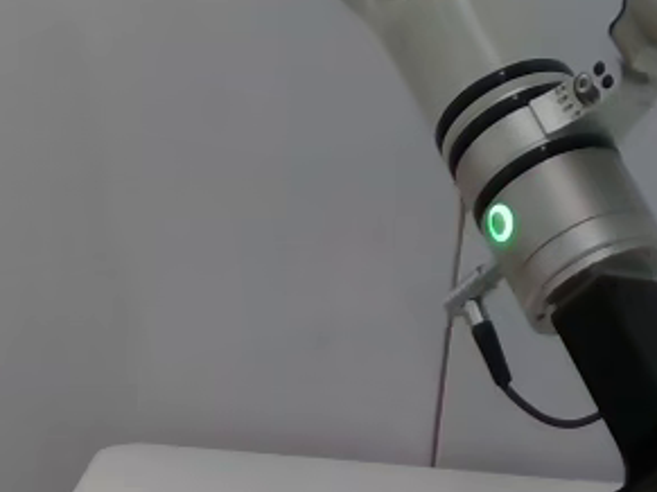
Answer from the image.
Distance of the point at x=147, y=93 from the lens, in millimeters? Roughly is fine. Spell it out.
seven hundred sixty millimetres
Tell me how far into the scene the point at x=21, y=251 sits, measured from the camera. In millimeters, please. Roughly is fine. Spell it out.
seven hundred seventy-seven millimetres
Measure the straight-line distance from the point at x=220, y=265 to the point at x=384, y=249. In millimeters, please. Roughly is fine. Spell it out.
ninety-three millimetres
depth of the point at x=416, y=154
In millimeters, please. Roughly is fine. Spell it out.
seven hundred sixty-two millimetres
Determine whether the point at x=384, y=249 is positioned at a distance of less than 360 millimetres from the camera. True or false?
false
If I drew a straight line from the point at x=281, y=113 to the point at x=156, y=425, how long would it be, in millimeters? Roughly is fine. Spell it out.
one hundred ninety-three millimetres
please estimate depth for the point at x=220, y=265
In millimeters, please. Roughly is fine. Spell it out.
seven hundred seventy-six millimetres
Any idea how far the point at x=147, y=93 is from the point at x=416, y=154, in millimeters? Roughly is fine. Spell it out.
one hundred forty-nine millimetres
